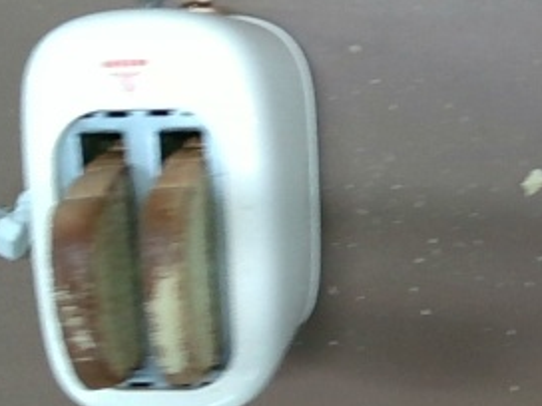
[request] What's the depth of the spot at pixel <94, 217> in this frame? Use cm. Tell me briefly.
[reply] From the viewpoint of this photo, the spot at pixel <94, 217> is 36.7 cm away.
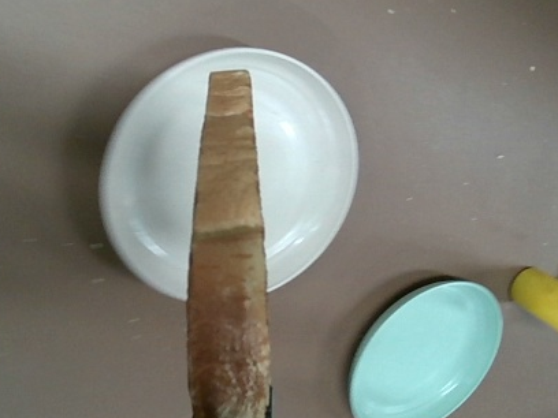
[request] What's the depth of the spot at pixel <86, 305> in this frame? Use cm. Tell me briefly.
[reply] From the viewpoint of this photo, the spot at pixel <86, 305> is 40.5 cm away.
